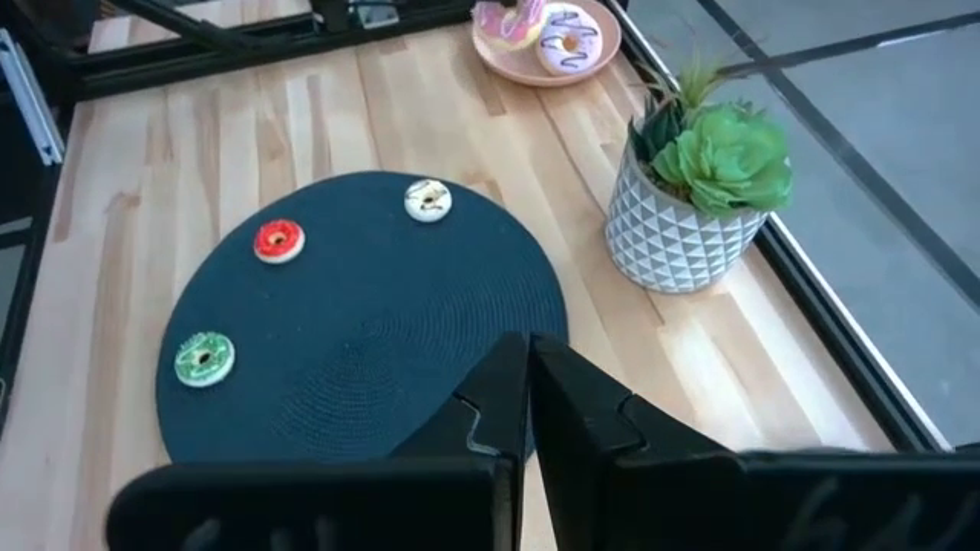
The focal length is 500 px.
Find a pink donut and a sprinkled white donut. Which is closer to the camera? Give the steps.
Pink donut: at (509, 25), depth ~ 62.8 cm
Sprinkled white donut: at (426, 193), depth ~ 52.8 cm
Compare the depths: 52.8 < 62.8
Closer: sprinkled white donut
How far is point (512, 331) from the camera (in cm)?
46.1
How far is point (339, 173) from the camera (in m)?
0.57
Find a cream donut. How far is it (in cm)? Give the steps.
Position in the image: (570, 40)
Edges: (538, 39), (601, 39)
Size in pixels = 601 - 538 = 63 px
Physical size ~ 7.9 cm
Distance from the camera = focal length * physical size / size in pixels = 500 * 7.9 / 63 = 62.7 cm
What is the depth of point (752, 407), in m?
0.42
